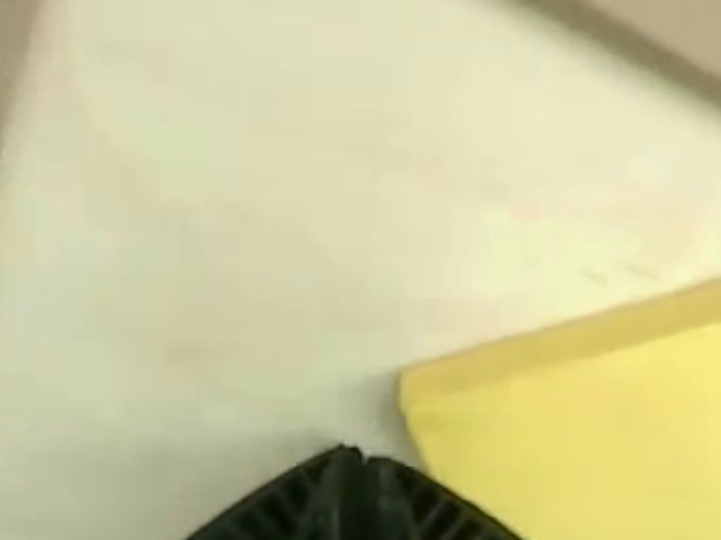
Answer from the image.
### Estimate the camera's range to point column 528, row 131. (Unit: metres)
0.103

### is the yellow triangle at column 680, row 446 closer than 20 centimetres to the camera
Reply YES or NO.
YES

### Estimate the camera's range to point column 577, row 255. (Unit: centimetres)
11.0

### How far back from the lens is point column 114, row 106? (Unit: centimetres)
10.6

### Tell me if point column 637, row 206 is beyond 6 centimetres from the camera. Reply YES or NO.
YES

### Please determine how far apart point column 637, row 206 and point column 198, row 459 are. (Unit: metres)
0.066

